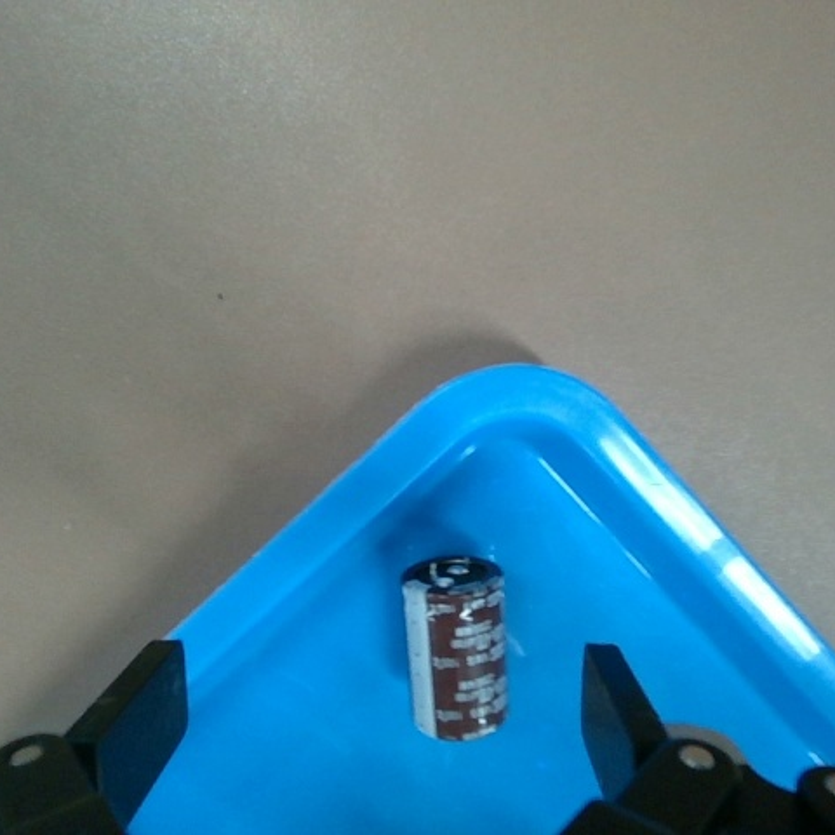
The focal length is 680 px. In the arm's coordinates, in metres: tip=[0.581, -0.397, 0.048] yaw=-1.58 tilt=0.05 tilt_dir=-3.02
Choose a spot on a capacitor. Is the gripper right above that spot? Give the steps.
Capacitor: pixel (461, 647)
Spot straight below the gripper: (393, 597)
Gap right in the image ≈ 0.021 m
Gap up in the image ≈ -0.003 m
Image right, in the arm's axes = (cos(yaw), sin(yaw)) = (cos(-1.58), sin(-1.58)) = (-0.009, -1.000)
Image up, in the arm's axes = (-sin(yaw), cos(yaw)) = (1.000, -0.009)
Move = gap right × image right + gap up × image up = 0.021 × (-0.009, -1.000) + (-0.003) × (1.000, -0.009) = (-0.003, -0.021) m
Target = tip + move = (0.581, -0.397) + (-0.003, -0.021) = (0.578, -0.418) m
Length of the move = √((-0.003)² + (-0.021)²) = 0.021 m
Lined up (within 0.02 m)? 0.021 ≥ 0.02, so no
